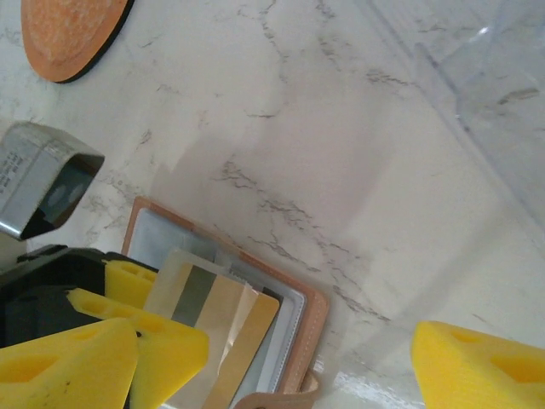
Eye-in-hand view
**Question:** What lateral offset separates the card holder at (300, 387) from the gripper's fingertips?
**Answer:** Right 1.3 centimetres

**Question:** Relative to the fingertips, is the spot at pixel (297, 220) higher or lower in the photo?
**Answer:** Higher

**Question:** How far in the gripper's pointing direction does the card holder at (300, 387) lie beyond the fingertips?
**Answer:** 4.5 centimetres

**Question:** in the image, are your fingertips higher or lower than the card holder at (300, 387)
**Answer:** Higher

